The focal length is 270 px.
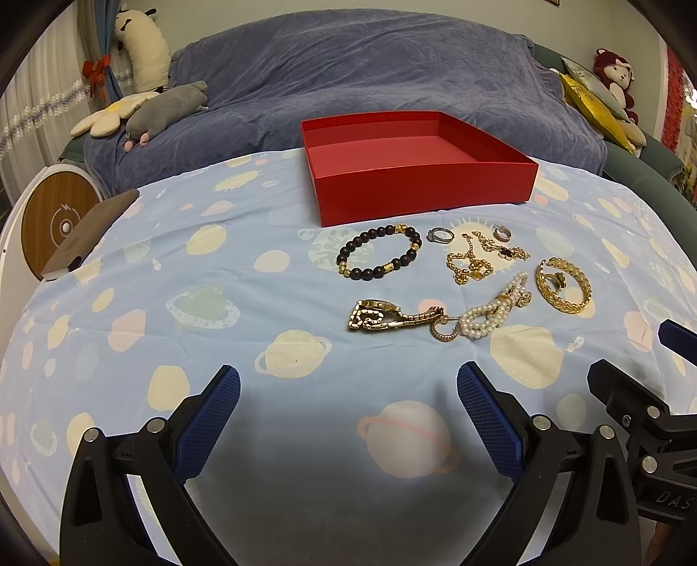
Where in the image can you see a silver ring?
(440, 234)

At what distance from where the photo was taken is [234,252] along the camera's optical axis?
0.220m

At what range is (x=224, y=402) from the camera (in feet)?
0.313

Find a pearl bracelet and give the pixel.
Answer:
(492, 311)

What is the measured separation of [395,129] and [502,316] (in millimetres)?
360

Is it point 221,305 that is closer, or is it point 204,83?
point 221,305

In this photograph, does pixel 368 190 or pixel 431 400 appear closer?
pixel 431 400

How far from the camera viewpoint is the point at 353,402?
132mm

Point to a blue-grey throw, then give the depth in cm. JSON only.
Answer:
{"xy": [370, 79], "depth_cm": 85.6}

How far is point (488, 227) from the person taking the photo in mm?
225

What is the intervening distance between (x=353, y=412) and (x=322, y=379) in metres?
0.025

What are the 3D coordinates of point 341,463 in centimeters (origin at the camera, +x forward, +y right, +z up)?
(11.1, -0.4, -8.1)

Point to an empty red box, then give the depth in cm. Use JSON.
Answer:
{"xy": [427, 192], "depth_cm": 22.3}

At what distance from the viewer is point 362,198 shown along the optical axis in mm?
219

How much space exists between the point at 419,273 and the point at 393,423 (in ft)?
0.358

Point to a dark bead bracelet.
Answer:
[378,258]

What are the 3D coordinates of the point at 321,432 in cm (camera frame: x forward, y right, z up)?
(12.2, -1.4, -7.0)

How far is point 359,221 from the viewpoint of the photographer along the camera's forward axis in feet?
0.774

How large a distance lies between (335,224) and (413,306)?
107 millimetres

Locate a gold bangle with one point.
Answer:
(565,285)

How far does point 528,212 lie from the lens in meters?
0.242

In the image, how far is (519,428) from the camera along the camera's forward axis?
0.063 meters

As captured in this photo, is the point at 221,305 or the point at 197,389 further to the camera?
the point at 221,305
